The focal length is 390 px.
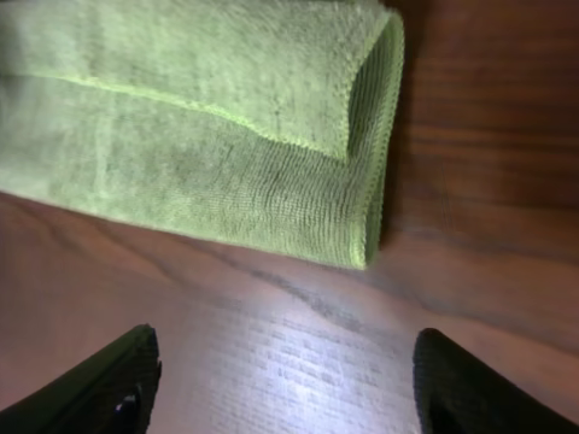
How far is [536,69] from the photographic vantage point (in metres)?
0.13

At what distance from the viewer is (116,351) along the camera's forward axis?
0.09 meters

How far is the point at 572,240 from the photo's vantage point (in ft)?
0.41

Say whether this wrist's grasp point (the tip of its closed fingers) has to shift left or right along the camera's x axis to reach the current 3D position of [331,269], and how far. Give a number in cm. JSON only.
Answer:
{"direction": "right", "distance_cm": 1.9}

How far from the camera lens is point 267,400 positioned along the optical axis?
0.18 m

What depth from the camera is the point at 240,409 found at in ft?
0.61

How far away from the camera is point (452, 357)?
0.08m

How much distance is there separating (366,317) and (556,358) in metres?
0.06

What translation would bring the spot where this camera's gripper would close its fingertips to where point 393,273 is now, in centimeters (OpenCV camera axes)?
(4.2, -1.3, 5.7)

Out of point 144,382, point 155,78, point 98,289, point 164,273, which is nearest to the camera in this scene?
point 144,382

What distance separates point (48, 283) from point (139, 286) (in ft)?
0.26

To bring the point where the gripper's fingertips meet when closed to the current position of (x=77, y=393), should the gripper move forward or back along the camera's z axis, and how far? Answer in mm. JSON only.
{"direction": "back", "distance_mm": 24}

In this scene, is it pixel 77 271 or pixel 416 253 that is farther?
pixel 77 271

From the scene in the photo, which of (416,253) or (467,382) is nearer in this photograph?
(467,382)

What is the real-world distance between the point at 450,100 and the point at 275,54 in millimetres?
64

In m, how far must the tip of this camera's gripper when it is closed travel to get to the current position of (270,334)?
0.09

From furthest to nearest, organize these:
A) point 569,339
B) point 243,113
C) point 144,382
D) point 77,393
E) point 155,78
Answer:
point 155,78 → point 243,113 → point 569,339 → point 144,382 → point 77,393

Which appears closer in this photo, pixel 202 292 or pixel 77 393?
pixel 77 393

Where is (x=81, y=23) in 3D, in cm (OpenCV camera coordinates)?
(-10.3, -9.6, 19.0)

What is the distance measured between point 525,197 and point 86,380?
0.448 feet

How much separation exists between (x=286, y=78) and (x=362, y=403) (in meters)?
0.13

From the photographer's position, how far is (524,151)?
0.13 m

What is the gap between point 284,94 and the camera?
0.455ft

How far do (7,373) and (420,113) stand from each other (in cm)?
31.7

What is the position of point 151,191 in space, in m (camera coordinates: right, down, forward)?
(-0.064, -0.012, 0.181)

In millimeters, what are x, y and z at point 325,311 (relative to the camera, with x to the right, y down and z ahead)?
(15, 40, 165)

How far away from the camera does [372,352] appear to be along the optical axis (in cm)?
15.7
